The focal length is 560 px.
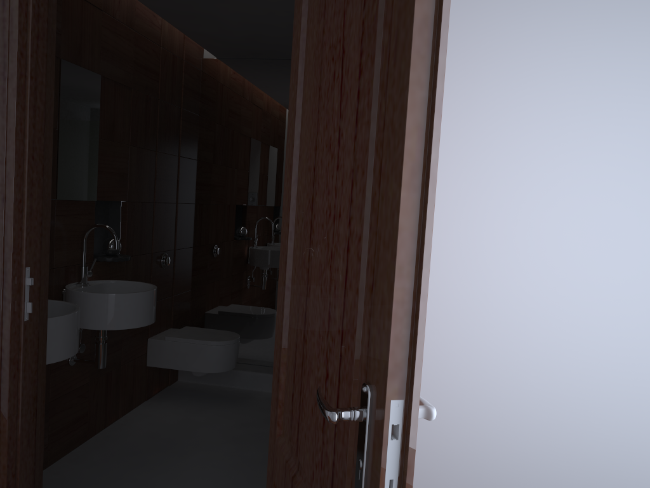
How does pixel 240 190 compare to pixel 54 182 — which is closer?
pixel 54 182

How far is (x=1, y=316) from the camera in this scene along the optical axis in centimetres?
139

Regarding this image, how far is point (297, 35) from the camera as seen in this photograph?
3.84 ft

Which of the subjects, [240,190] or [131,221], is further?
[240,190]

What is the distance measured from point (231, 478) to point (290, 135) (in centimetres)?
205

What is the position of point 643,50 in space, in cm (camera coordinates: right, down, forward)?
(65, -39, 115)

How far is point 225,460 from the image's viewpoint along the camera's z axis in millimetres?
2867

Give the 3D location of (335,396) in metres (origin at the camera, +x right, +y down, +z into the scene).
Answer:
(0.01, 0.22, 0.81)

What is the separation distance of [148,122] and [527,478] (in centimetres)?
288

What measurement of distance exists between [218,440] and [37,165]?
6.91ft

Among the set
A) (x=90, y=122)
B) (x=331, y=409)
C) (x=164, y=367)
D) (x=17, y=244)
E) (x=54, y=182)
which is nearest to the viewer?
(x=331, y=409)

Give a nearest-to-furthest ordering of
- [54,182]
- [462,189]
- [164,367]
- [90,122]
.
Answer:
[462,189] < [54,182] < [90,122] < [164,367]

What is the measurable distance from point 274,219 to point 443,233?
2846 mm

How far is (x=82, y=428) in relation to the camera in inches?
116

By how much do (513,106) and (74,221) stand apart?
224 cm

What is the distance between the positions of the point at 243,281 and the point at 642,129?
322cm

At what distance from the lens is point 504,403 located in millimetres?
1239

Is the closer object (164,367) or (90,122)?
(90,122)

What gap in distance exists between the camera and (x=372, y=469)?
0.64m

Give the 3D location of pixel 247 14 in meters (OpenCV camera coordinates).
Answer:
(-0.42, -1.24, 3.04)

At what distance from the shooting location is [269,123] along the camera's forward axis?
3981 millimetres

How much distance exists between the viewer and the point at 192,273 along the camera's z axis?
4151mm

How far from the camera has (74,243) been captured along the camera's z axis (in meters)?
2.75
